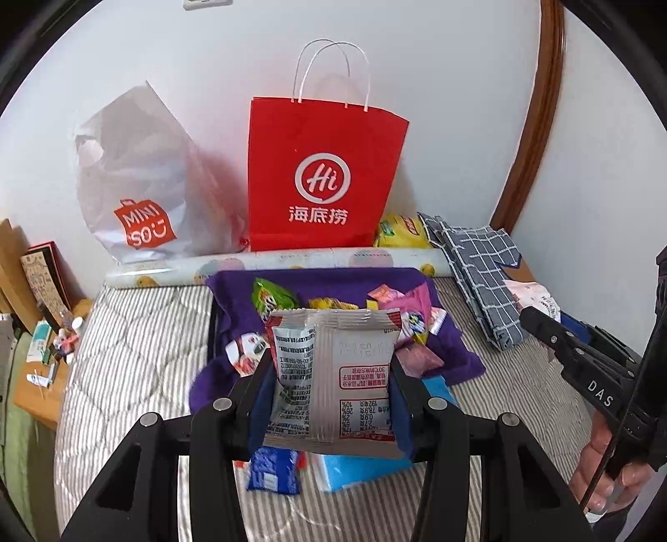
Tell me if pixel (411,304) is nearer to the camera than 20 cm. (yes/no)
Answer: No.
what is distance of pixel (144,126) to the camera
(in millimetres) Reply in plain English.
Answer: Measured from the camera, pixel (144,126) is 198 mm away.
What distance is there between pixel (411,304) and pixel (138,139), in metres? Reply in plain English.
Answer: The direct distance between pixel (411,304) and pixel (138,139) works out to 0.405 m.
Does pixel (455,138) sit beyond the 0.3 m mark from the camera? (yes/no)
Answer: Yes.
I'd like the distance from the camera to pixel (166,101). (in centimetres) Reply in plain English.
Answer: The camera sees pixel (166,101) at a depth of 28.9 cm.
